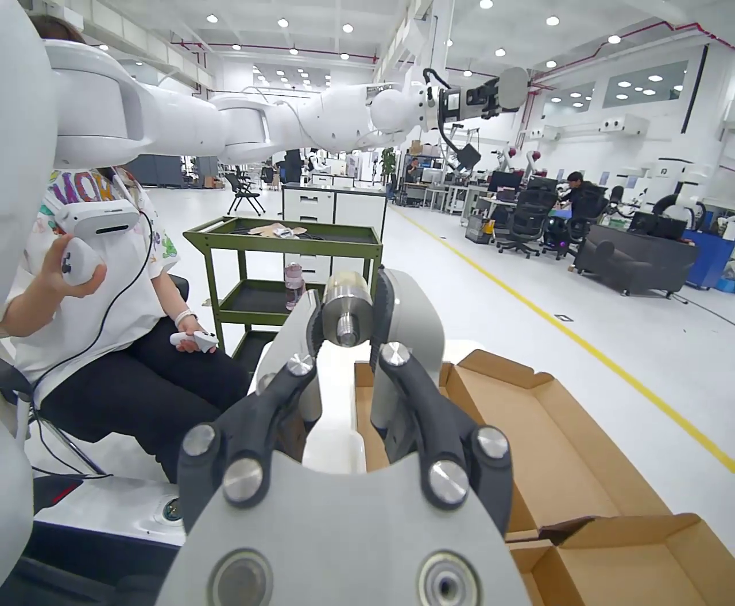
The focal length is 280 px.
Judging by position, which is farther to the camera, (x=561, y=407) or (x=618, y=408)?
(x=618, y=408)

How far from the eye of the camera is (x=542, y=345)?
1.821 m

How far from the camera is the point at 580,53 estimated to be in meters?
4.841

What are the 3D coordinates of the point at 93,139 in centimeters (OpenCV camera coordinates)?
(-31.6, -17.7, 30.7)

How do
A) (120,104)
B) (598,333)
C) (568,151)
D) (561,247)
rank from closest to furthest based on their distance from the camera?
(120,104), (598,333), (561,247), (568,151)

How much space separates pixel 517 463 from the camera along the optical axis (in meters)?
0.380

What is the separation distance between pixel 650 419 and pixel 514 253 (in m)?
2.985

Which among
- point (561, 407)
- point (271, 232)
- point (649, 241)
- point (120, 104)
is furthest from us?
point (649, 241)

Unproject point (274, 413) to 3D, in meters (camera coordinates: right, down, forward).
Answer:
(-0.023, 0.034, 0.074)

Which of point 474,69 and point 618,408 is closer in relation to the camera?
point 618,408

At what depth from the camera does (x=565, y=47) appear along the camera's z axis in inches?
178.67

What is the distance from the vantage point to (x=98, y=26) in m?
3.773

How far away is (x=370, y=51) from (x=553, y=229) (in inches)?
211.42

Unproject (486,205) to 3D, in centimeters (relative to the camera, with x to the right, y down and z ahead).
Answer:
(213.3, -138.3, 454.6)

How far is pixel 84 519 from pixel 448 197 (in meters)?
6.704

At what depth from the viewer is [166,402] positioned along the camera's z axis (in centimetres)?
60.1

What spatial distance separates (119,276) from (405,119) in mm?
700

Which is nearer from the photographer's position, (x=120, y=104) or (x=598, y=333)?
(x=120, y=104)

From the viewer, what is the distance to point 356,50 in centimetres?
580.6

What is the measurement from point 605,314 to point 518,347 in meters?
1.269

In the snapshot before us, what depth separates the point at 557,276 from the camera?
311.0 cm

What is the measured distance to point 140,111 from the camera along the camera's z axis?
0.355 metres

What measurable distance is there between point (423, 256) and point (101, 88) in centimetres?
327.8
